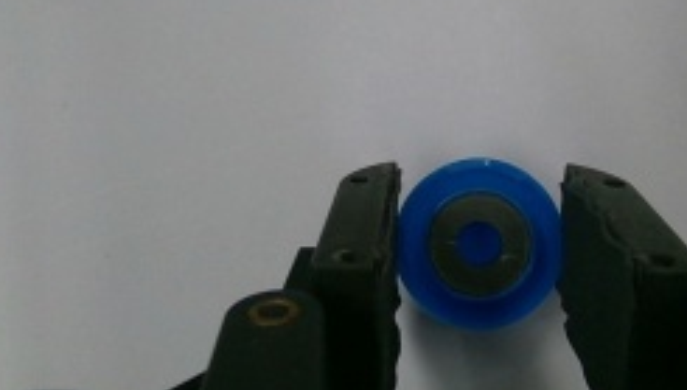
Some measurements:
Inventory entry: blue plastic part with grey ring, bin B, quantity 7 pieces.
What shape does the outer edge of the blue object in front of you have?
The outer edge of the blue object is circular.
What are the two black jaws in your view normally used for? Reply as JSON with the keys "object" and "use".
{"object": "black gripper jaws", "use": "grasping and holding objects"}
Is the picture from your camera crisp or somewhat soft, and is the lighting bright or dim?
The picture is somewhat soft and the lighting is rather dim.
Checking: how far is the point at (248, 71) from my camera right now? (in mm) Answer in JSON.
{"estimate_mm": 141}
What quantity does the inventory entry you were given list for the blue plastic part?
The inventory entry lists a quantity of 7 pieces.
